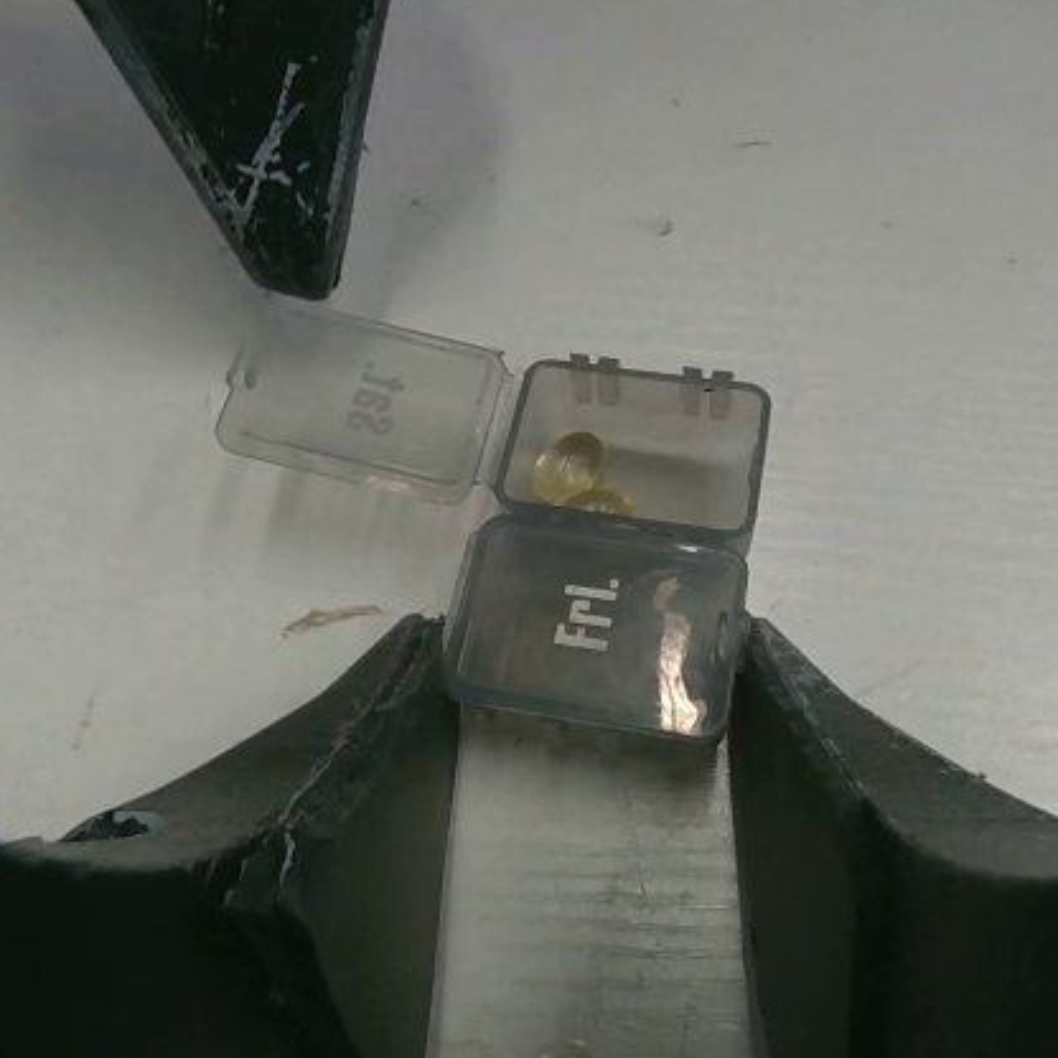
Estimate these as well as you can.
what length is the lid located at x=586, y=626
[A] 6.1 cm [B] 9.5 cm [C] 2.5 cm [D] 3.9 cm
[D]
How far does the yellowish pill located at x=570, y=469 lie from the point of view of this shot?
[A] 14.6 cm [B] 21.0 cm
[A]
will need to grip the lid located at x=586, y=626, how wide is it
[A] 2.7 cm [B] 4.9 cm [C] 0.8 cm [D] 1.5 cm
[A]
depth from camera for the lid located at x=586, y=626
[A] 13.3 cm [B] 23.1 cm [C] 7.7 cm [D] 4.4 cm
[A]
